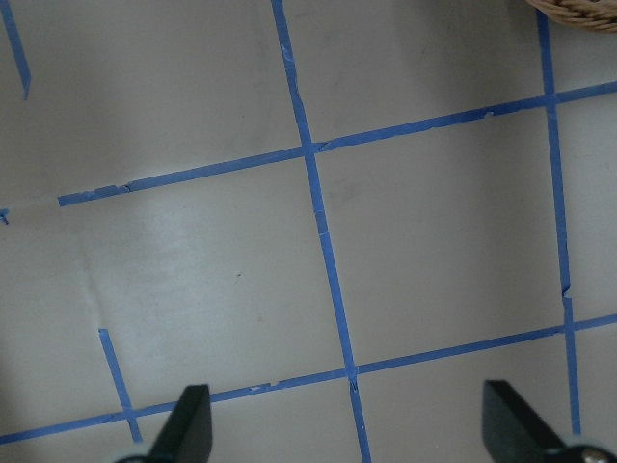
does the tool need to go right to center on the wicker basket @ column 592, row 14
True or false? true
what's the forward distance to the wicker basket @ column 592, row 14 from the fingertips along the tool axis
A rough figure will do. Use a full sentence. Counting only the direction the gripper points, the wicker basket @ column 592, row 14 is ahead of the jaw tips by 20 cm.
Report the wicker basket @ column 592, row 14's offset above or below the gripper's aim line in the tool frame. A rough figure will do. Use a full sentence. The TCP, moving up or down in the end effector's frame to center on the wicker basket @ column 592, row 14, needs to go 20 cm up.
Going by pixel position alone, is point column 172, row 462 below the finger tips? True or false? True.
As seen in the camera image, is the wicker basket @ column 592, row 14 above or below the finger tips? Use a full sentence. The wicker basket @ column 592, row 14 appears above the finger tips in the camera image.
